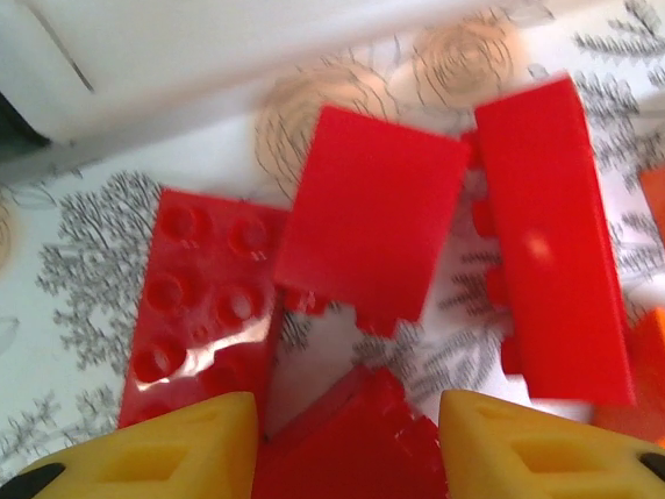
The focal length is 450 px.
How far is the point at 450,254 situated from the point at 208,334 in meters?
0.064

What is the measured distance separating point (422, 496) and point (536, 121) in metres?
0.077

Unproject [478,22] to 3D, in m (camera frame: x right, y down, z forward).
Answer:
(0.040, -0.062, 0.121)

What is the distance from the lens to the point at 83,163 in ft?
0.418

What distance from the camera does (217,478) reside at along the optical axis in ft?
0.224

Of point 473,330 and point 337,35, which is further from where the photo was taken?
point 473,330

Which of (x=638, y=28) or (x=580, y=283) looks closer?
(x=580, y=283)

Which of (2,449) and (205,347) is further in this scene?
(2,449)

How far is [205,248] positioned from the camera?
10.4cm

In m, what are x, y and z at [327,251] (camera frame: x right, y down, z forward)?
(-0.001, 0.000, 0.091)

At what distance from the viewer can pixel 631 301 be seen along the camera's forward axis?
11.7cm

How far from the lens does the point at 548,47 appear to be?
0.120m

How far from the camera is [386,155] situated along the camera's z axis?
90 mm

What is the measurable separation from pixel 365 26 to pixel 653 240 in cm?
9.3

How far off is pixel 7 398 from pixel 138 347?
0.184 ft

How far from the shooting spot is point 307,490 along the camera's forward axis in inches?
3.57

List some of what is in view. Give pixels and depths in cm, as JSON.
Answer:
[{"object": "red plastic studded brick", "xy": [205, 303], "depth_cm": 10.4}]

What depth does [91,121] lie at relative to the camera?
0.318 feet
